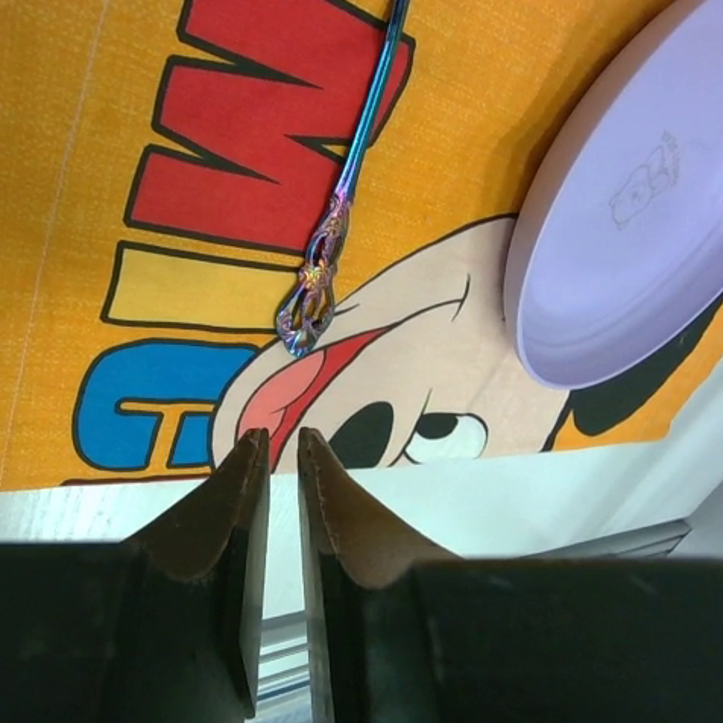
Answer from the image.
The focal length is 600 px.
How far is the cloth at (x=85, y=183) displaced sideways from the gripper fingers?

2.1 in left or so.

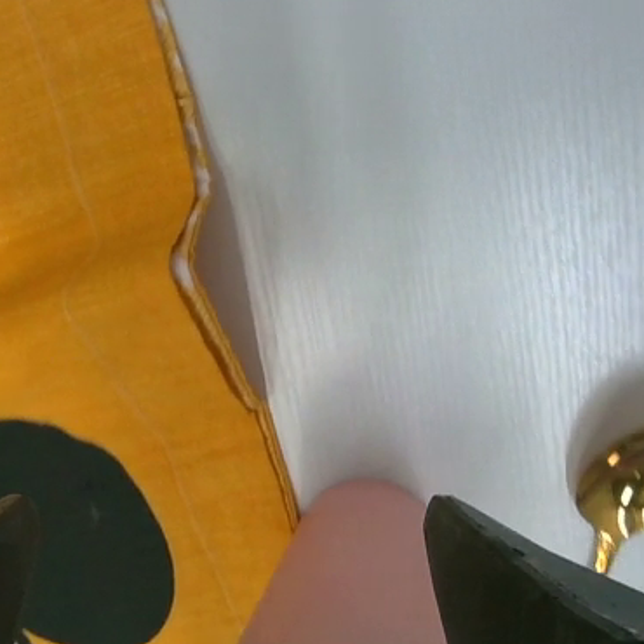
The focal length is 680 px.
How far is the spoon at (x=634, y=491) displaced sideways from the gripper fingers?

5.6 in right or so.

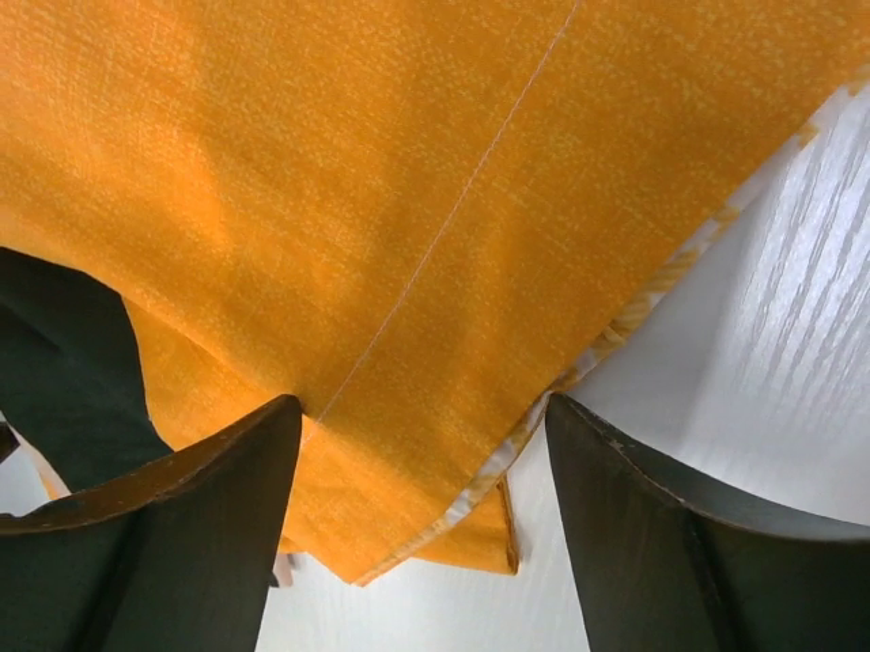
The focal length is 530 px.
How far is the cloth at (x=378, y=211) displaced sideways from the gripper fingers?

0.4 in left or so.

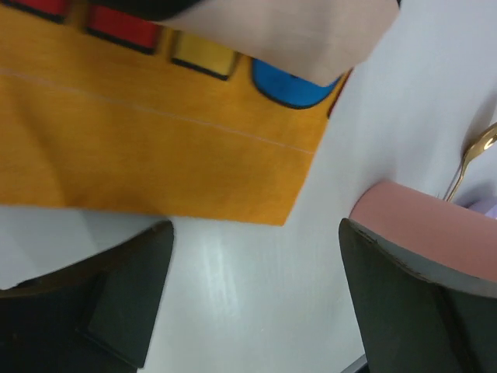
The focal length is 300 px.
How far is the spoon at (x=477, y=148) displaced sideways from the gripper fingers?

8.2 in right or so.

